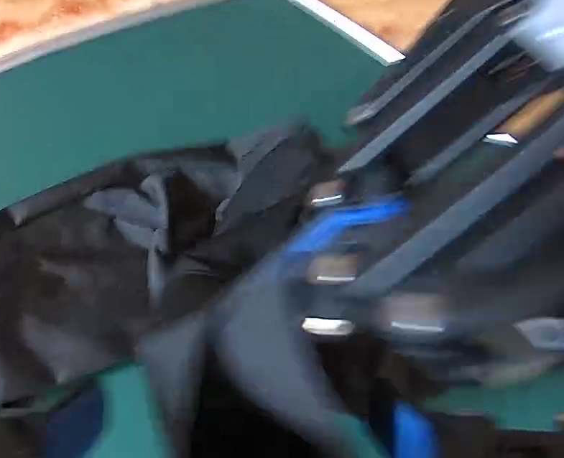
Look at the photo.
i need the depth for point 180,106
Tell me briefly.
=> I'd estimate 40.0 cm.
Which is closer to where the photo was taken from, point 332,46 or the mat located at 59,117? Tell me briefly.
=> Should be the mat located at 59,117.
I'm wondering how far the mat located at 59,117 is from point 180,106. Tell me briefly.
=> Estimated: 9.2 cm.
